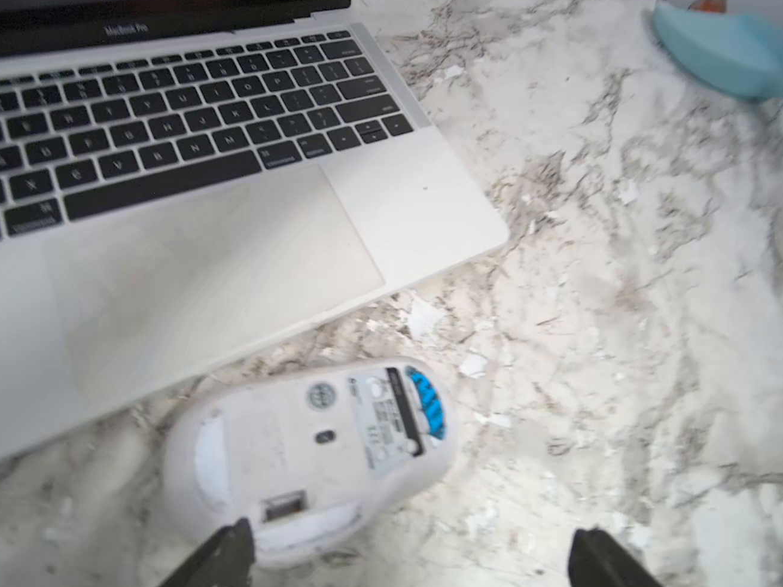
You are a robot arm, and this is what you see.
**Question:** Before grasping, the arm should get the silver laptop into the image centre. Should the camera yaw right or left?
**Answer:** left

**Question:** Name the side of the white mouse where the trackpad is, left or right.
**Answer:** left

**Question:** Suppose the lens is sharp at the distance of the silver laptop. Is the white mouse blurry from being in front of the focus or behind the focus?
**Answer:** in front of the focus

**Question:** Suppose the white mouse gets towed away from the silver laptop. Which side of the white mouse is at the front, right or left?
**Answer:** right

**Question:** Sweeping your gaze up the frame from its lower edge, which would you notice first, the white mouse or the trackpad?
**Answer:** the white mouse

**Question:** With equal real widths, which would appear narrower in the image: the silver laptop or the white mouse?
**Answer:** the silver laptop

